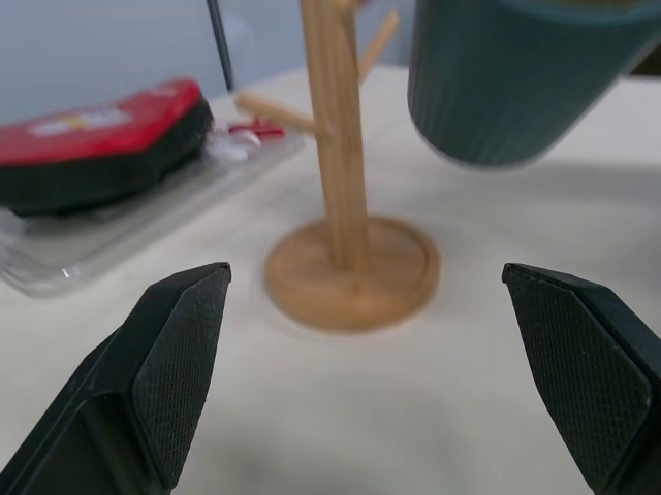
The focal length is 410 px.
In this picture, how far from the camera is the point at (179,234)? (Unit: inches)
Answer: The camera is 13.8 inches from the point at (179,234).
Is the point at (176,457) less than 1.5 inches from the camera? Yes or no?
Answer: no
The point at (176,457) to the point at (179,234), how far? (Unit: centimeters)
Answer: It comes to 30.5 centimeters.
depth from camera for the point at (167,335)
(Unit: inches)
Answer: It's about 2.6 inches away.
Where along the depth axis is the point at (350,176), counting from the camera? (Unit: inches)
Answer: That's 9.2 inches.
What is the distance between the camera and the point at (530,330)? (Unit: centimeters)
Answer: About 9.0 centimeters.
